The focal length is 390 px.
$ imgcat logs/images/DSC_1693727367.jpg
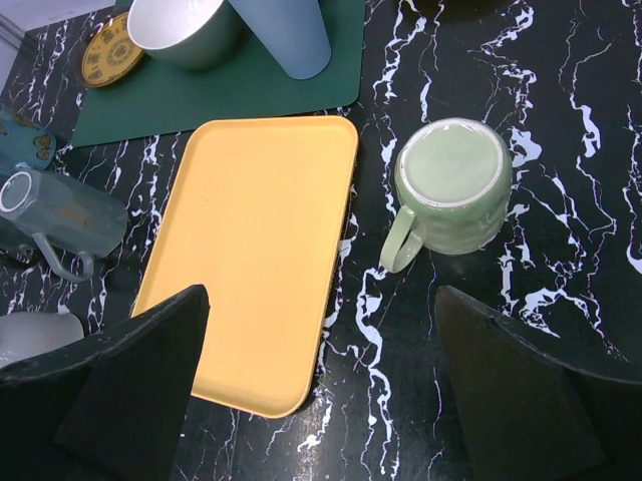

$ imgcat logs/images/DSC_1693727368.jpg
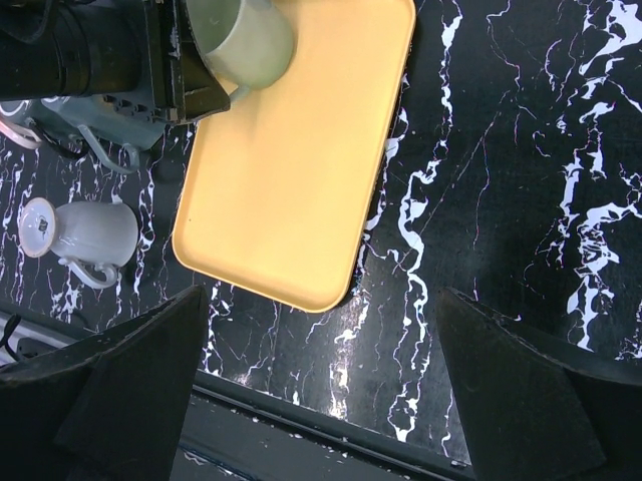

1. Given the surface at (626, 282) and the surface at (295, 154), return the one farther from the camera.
the surface at (295, 154)
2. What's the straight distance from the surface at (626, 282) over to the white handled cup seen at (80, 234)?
approx. 51.1cm
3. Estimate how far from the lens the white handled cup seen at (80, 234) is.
approx. 43.4cm
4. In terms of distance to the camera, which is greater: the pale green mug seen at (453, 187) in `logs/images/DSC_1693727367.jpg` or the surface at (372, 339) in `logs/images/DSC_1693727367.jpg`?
the surface at (372, 339) in `logs/images/DSC_1693727367.jpg`
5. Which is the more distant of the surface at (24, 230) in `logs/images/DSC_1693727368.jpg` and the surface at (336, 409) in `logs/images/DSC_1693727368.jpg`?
the surface at (24, 230) in `logs/images/DSC_1693727368.jpg`
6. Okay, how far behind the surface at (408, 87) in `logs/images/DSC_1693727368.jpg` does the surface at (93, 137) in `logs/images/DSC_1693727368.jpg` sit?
approx. 7.5cm
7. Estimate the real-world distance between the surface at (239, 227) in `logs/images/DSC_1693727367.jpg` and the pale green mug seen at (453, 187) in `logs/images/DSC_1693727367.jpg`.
approx. 24.1cm
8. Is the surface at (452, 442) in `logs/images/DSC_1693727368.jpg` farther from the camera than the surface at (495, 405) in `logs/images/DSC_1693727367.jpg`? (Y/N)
Y
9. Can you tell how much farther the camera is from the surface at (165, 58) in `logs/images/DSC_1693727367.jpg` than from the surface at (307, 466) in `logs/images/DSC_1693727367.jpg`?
approx. 14.9cm
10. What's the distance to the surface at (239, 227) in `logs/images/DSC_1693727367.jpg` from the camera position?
approx. 42.8cm
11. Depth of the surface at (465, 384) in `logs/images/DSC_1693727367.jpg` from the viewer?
approx. 11.8cm
